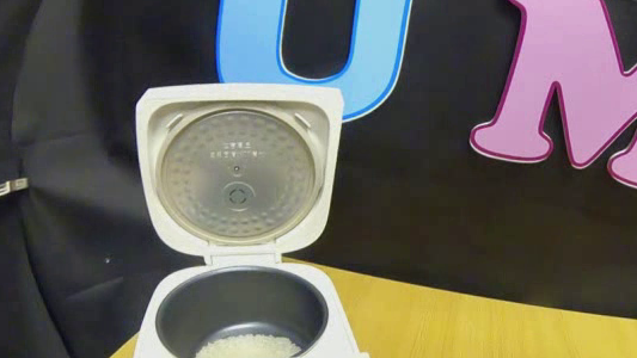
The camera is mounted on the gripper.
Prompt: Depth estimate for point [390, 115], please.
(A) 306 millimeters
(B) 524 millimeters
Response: B

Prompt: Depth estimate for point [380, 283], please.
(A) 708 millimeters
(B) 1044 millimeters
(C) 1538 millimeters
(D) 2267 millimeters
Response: A

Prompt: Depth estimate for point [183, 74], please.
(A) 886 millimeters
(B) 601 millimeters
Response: B

